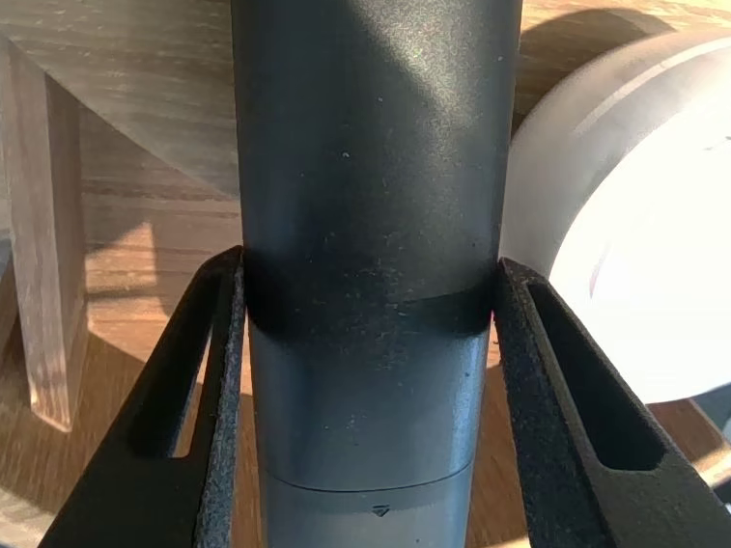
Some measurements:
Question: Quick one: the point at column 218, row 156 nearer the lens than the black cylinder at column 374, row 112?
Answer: No.

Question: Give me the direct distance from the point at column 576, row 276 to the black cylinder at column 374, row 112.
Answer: 5.5 centimetres.

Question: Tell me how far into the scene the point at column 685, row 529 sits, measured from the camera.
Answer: 7.7 centimetres.

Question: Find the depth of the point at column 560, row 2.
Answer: 15.0 centimetres.

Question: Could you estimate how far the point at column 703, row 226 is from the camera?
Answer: 12.6 centimetres.

